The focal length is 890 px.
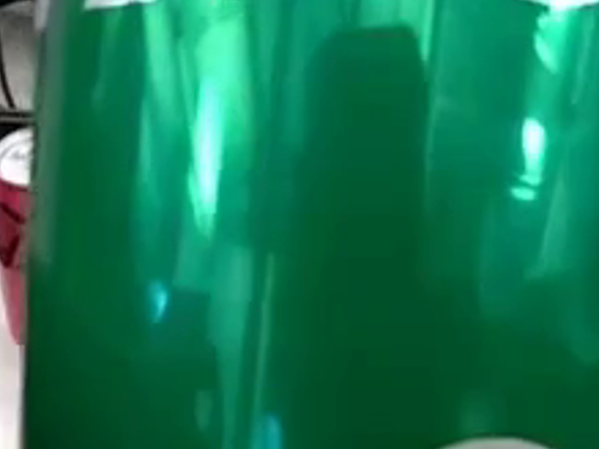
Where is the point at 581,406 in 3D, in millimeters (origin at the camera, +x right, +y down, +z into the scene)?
(22, 14, 75)

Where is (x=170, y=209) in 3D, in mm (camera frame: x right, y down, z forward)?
(-11, -1, 73)

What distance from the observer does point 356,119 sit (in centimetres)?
7.0

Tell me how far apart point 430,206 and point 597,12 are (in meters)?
0.022

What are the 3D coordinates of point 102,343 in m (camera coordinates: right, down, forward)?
(-0.017, 0.010, 0.076)

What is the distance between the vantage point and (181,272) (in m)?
0.073

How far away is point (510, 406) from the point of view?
0.073 meters

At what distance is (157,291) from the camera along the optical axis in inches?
2.89

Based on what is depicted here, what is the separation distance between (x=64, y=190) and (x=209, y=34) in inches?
0.77

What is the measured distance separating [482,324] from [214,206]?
0.075ft

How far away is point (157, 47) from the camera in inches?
2.87

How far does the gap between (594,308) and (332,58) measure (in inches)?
1.16

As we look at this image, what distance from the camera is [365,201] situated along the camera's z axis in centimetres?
7.1

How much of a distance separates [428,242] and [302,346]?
0.042 ft

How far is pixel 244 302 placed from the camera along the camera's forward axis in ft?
0.235

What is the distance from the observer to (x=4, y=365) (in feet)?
1.620

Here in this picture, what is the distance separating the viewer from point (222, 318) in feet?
0.236
